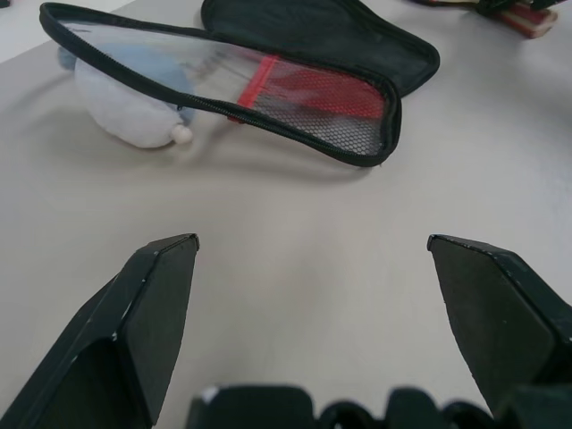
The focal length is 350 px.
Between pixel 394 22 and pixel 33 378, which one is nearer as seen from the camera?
pixel 33 378

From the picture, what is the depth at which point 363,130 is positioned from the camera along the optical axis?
239mm

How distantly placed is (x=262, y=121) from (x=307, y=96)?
71 millimetres

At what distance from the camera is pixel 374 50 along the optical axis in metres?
0.337

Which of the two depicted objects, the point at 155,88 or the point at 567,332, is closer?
the point at 567,332

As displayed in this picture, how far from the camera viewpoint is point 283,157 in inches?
9.79

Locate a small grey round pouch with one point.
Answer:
(125, 106)

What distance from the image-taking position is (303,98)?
253 millimetres

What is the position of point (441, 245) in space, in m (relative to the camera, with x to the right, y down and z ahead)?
(0.044, 0.008, 0.100)

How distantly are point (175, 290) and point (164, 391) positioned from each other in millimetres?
22

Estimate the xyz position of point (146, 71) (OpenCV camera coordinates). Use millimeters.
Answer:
(-80, -83, 200)

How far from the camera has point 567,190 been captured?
0.244m

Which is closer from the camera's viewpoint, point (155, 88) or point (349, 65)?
point (155, 88)

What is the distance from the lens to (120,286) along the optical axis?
0.067 m

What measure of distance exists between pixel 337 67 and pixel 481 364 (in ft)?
0.817

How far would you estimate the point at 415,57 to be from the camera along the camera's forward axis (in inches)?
12.99

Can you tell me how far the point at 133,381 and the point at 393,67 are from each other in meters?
0.329

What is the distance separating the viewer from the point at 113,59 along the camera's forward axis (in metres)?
0.192
